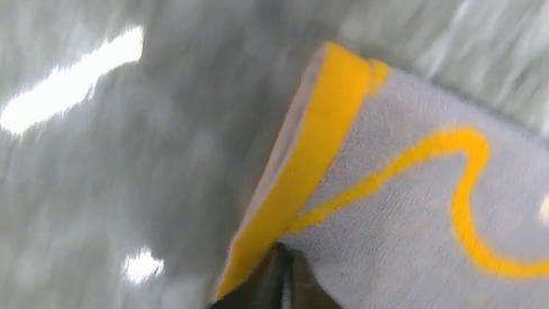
### gripper axis vs the towel near 449,228: inside 3 cm?
[a] Yes [b] No
[b]

### distance camera the towel near 449,228
[a] 35 cm [b] 16 cm
[b]

